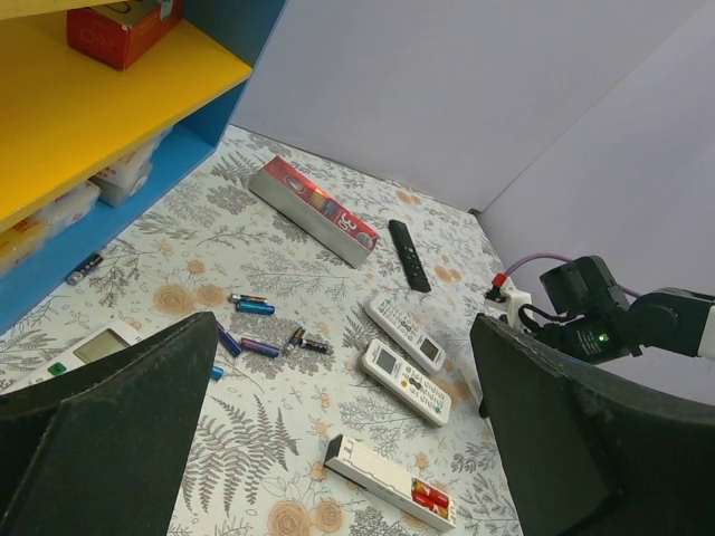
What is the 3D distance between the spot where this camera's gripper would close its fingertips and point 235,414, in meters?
0.298

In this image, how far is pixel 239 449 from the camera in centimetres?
38.7

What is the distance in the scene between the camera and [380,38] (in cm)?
69.6

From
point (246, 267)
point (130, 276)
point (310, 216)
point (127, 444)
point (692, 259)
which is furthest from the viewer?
point (692, 259)

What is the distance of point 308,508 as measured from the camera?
0.387m

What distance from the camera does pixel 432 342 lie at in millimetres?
612

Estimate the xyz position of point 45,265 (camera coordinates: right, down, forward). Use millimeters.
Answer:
(-266, -6, 380)

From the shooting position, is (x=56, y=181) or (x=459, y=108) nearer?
(x=56, y=181)

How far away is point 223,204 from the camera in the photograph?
0.579 meters

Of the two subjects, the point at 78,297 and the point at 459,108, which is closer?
the point at 78,297

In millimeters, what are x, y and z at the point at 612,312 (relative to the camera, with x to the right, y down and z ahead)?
(286, 43, 470)

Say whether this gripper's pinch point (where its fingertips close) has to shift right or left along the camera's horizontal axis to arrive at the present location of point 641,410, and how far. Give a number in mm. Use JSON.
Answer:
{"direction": "right", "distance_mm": 48}

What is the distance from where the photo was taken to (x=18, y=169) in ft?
0.880

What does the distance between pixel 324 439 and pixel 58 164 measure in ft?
1.087

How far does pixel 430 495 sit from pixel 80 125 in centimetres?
45.5

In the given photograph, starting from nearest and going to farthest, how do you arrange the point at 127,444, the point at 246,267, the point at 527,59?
the point at 127,444 → the point at 246,267 → the point at 527,59

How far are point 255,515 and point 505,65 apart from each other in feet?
2.670

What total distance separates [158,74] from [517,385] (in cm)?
44.4

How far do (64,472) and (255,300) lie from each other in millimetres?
428

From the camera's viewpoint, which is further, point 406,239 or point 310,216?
point 406,239

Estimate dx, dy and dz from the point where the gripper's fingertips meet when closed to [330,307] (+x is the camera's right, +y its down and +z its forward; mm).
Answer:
(-23, 28, 421)

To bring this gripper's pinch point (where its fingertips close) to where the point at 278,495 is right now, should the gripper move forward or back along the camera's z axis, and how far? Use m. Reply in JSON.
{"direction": "forward", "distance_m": 0.231}

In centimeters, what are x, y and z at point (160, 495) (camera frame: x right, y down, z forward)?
(-4.7, 5.5, 10.8)

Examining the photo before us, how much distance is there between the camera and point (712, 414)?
65mm

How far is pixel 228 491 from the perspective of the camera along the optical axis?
35.9cm

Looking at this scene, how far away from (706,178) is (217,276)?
0.818 m

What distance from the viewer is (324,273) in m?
0.608
